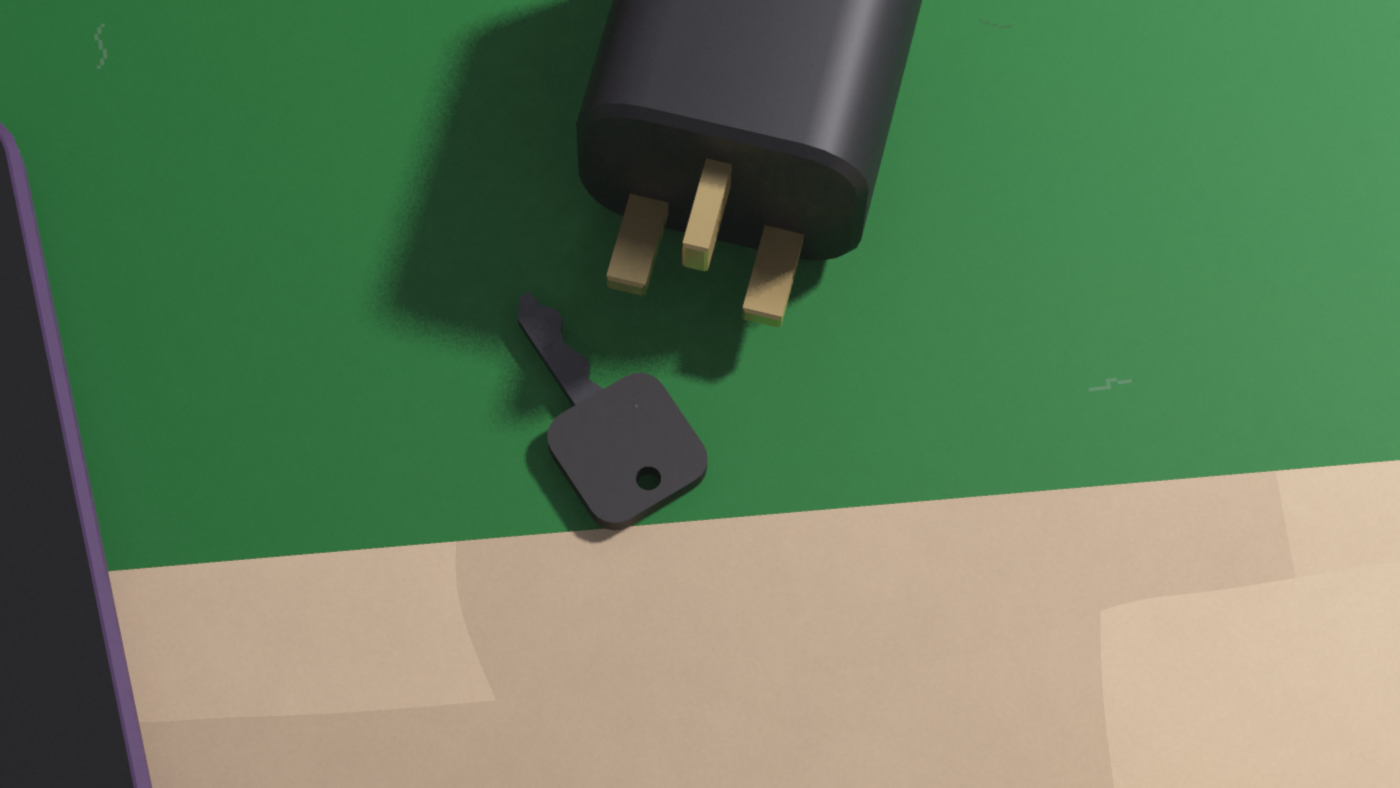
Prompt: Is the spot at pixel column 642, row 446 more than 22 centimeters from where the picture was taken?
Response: yes

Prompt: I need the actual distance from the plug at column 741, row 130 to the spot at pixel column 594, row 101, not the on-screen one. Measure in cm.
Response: 2.3

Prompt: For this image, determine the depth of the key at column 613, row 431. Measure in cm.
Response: 48.6

